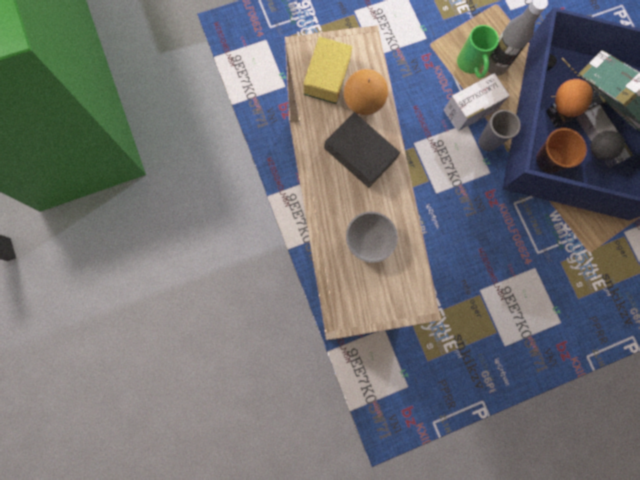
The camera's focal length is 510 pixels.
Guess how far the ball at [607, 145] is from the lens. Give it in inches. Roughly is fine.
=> 44 inches
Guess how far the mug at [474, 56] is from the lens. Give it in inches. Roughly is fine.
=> 46 inches
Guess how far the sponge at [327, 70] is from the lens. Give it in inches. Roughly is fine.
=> 32 inches
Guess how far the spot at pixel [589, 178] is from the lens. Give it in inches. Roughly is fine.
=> 47 inches
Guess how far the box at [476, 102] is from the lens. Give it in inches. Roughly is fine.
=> 45 inches
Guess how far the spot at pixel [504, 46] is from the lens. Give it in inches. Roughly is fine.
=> 44 inches
